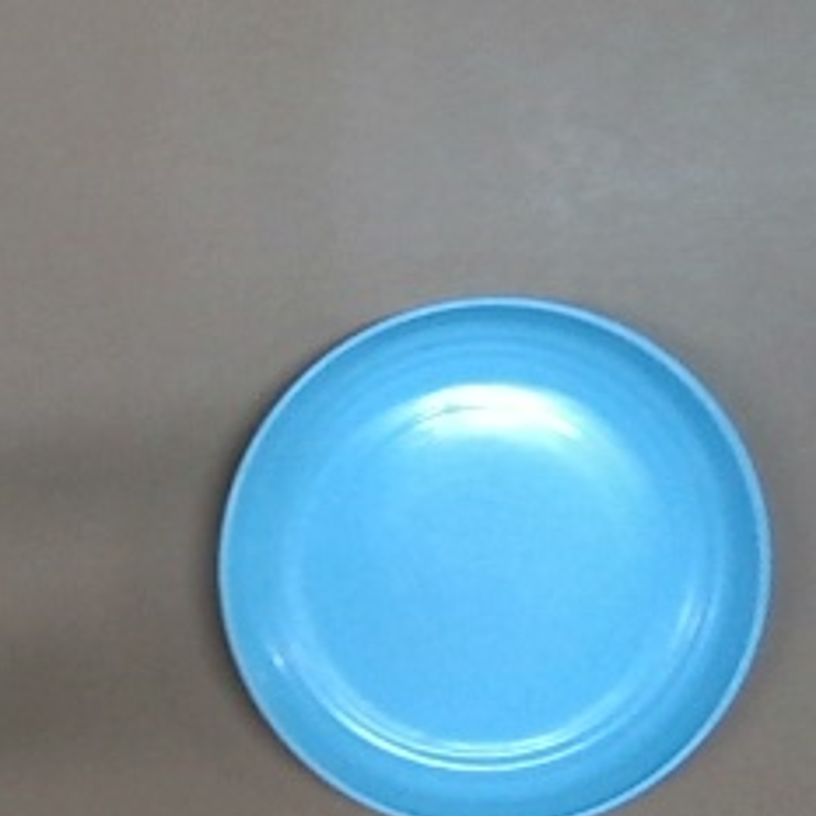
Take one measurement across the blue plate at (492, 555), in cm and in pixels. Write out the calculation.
True size ≈ 19.7 cm
Opposite edges: (222, 565), (768, 565)
Apparent size = 768 − 222 = 546 px
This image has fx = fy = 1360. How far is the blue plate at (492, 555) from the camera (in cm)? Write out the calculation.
Distance = focal length × true size / apparent size = 1360 × 19.7 / 546 = 49.1 cm
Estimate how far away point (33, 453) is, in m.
0.524
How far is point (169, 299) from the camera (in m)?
0.514
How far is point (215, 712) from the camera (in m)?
0.528
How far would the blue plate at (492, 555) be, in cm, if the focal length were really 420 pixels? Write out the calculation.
Distance = focal length × true size / apparent size = 420 × 19.7 / 546 = 15.2 cm
